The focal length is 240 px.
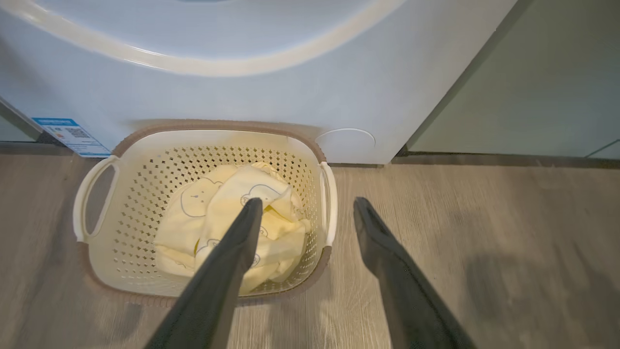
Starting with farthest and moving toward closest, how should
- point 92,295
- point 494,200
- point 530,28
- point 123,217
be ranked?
1. point 494,200
2. point 92,295
3. point 123,217
4. point 530,28

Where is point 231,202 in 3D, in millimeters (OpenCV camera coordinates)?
(-88, 37, 271)

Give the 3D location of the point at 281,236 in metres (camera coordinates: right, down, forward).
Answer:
(-0.035, 0.087, 0.312)

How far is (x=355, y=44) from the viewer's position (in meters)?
0.246

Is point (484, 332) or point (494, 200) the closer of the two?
point (484, 332)

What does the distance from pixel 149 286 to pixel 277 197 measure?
0.176 m

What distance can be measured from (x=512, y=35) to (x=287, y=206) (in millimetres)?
317

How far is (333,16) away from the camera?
0.758ft

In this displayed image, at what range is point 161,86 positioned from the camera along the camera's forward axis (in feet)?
0.951

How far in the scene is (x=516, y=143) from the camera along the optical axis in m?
0.424

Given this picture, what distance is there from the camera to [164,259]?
29.2cm

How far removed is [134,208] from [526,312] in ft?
2.233

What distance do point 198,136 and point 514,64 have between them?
0.429 meters

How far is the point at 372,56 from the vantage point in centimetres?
25.9

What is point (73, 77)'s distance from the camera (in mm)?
269

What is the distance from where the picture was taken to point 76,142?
0.392 metres

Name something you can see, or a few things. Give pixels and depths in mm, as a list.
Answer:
- blue sticker (70, 135): 374 mm

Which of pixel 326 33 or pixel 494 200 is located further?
pixel 494 200
